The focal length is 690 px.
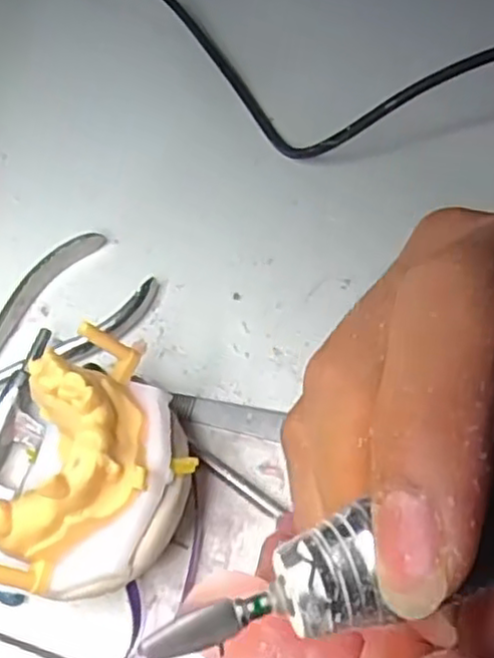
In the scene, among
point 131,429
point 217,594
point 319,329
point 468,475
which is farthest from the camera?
point 319,329

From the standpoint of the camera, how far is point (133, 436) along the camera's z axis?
22.3 centimetres

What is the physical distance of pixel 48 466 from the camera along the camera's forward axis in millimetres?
240

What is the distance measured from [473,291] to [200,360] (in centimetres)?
19.6

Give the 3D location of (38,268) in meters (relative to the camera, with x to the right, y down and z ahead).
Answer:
(-0.093, -0.027, 0.310)

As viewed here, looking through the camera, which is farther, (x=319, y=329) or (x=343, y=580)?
(x=319, y=329)

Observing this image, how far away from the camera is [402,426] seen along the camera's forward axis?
9.8cm

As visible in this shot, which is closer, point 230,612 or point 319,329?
point 230,612

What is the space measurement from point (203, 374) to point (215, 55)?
0.183 metres

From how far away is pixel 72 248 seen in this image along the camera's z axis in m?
0.316

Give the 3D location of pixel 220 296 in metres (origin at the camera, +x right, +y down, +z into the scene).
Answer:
(-0.012, -0.015, 0.305)

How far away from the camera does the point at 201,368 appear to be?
28.8cm

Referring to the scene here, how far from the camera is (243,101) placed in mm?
354

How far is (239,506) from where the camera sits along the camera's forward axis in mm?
256

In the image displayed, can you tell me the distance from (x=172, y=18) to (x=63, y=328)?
19.3 centimetres

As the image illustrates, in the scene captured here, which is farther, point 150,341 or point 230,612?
point 150,341

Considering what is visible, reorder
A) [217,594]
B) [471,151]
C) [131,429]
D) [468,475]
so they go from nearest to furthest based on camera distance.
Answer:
[468,475] < [217,594] < [131,429] < [471,151]

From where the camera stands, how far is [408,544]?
9.5 cm

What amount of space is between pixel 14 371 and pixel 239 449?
0.320 feet

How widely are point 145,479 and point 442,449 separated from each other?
0.437ft

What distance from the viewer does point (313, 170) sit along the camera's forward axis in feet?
1.095

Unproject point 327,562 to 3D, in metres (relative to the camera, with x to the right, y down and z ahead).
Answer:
(0.012, 0.034, 0.104)

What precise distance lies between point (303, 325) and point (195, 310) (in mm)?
48
